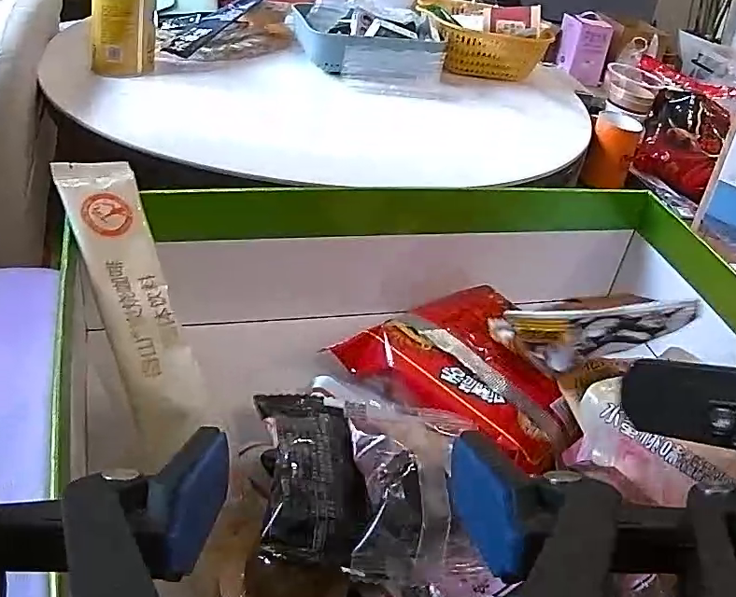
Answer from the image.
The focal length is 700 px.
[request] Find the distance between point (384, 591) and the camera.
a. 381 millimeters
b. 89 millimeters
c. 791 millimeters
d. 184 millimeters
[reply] d
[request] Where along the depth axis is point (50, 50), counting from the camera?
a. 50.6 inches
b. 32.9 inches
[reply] b
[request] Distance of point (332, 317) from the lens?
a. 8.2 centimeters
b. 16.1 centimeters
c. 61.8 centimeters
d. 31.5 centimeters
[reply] d
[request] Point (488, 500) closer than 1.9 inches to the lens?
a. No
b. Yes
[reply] a
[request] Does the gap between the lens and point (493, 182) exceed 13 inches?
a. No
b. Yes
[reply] b
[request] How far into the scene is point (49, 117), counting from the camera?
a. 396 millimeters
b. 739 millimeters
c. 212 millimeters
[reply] b
